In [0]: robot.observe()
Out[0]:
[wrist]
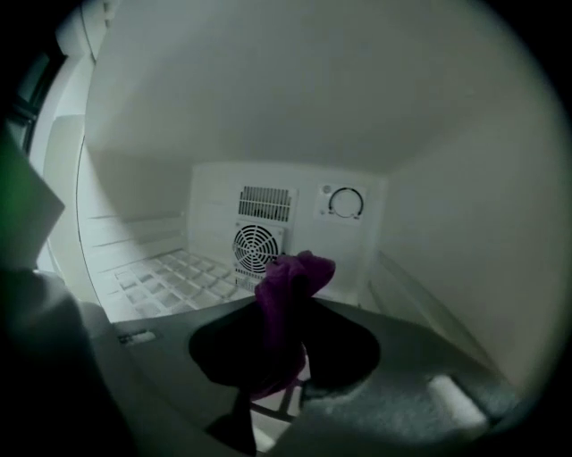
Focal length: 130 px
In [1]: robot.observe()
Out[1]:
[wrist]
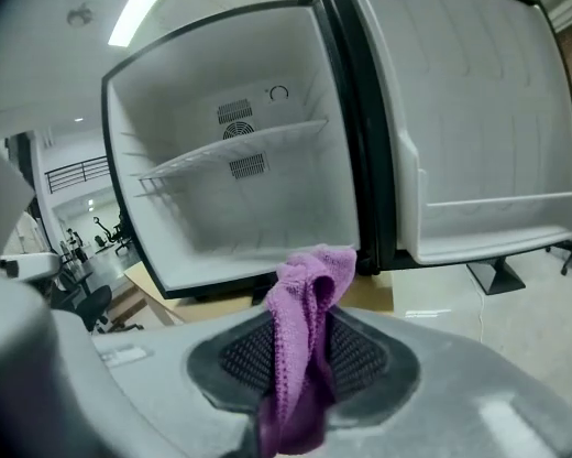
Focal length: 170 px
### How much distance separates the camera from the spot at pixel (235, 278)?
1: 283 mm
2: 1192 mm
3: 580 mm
1

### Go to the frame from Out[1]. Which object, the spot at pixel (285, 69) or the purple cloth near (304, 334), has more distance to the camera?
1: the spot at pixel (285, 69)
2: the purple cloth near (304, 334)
1

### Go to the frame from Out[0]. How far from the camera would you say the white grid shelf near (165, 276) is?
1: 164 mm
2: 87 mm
1

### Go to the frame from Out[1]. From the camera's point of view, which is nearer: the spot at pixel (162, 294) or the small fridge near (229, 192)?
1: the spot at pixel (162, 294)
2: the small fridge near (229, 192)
1

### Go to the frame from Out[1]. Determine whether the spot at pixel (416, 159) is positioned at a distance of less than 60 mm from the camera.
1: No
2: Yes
1

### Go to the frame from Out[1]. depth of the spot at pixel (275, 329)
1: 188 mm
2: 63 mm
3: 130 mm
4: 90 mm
4

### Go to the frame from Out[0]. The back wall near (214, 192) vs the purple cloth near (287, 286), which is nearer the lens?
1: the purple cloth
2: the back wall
1

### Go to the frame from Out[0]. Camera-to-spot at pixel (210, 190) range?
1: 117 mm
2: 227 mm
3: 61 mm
2

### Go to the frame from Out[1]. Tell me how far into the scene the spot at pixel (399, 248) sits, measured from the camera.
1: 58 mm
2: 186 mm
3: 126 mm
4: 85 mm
2

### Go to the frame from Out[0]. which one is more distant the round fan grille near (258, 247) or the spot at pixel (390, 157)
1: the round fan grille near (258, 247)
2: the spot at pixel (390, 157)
1

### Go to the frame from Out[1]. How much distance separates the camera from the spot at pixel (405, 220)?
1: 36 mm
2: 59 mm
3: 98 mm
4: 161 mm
4

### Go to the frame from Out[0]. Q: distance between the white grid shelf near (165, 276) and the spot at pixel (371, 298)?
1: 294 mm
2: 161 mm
1

